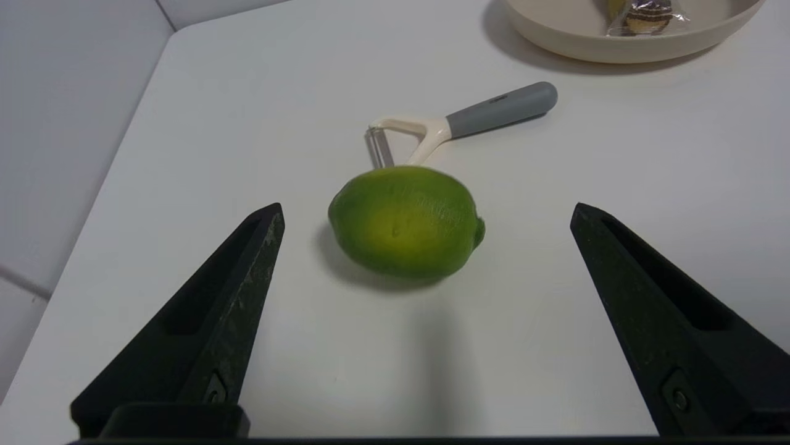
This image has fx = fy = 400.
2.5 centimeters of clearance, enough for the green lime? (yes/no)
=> No
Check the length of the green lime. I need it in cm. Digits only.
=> 8.4
